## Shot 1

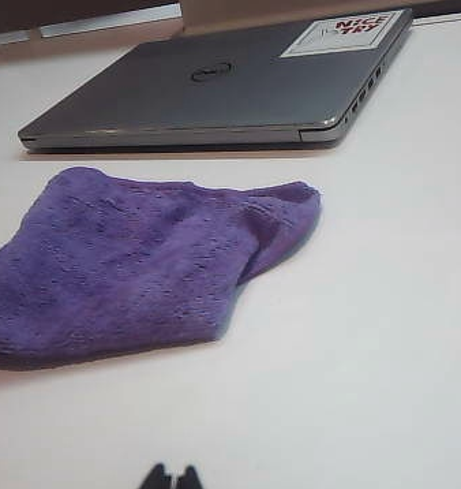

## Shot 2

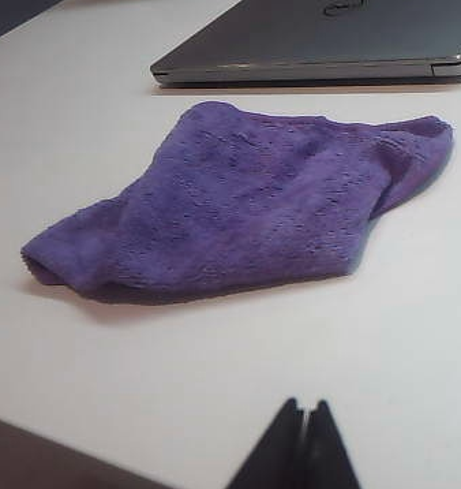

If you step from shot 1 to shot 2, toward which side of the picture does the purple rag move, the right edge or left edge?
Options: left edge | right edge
right edge
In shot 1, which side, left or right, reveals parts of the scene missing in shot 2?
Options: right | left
right
